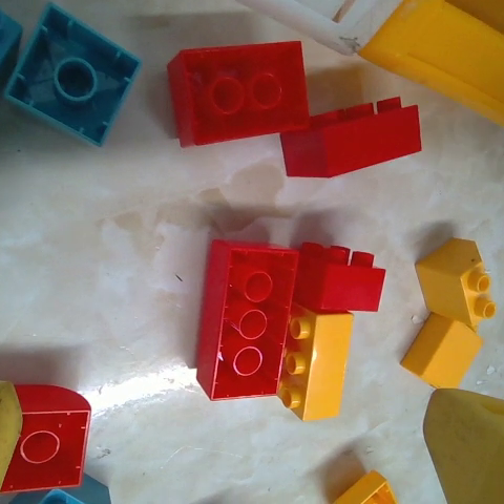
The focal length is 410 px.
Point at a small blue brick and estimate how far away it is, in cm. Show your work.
Location: (74, 78)
Edge pixels: (50, 122), (96, 33)
Apparent size = sqrt((96 - 50)**2 + (122 - 33)**2) = 100 px
Real size ~ 3.1 cm
Depth = focal length * real size / apparent size = 410 * 3.1 / 100 = 12.7 cm
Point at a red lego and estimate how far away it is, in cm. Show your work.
Location: (237, 91)
Edge pixels: (173, 100), (305, 82)
Apparent size = sqrt((305 - 173)**2 + (100 - 82)**2) = 133 px
Real size ~ 5.1 cm
Depth = focal length * real size / apparent size = 410 * 5.1 / 133 = 15.7 cm
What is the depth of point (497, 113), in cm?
18.5
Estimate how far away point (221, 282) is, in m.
0.165
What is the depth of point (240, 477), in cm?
21.0
